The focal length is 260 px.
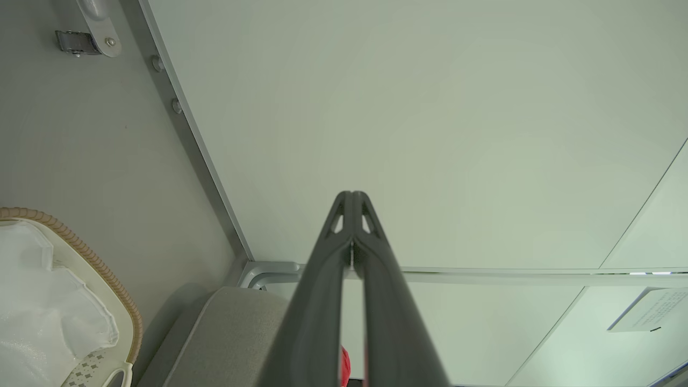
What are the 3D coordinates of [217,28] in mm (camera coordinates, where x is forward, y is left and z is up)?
(502, 251, 306)

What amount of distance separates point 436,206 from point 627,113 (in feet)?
1.407

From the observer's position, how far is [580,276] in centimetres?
78.6

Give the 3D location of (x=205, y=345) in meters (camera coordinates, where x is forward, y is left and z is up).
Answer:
(0.541, 0.298, -0.345)

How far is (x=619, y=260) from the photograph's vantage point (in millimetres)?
729

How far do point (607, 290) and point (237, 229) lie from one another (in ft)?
3.984

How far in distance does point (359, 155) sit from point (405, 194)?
6.52 inches

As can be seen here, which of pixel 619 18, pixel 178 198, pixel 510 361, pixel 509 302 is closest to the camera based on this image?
pixel 619 18

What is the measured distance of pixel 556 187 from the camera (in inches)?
24.03

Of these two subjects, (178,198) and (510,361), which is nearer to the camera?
(178,198)

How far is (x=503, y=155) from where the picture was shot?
58.3cm

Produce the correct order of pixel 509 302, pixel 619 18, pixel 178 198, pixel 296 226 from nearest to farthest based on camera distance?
pixel 619 18, pixel 178 198, pixel 296 226, pixel 509 302

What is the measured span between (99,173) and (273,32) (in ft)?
1.391

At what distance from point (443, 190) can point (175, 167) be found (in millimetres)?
690

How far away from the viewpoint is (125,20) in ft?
1.700

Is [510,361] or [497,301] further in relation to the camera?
[510,361]

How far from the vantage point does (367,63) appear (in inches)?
20.20

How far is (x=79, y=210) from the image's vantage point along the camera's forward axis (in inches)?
16.99

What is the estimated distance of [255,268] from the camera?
907 millimetres

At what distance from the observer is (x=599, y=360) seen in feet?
3.339

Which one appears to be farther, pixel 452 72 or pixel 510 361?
pixel 510 361

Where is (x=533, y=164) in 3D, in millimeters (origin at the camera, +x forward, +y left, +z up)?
(586, -430, 44)

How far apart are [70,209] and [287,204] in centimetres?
44.8
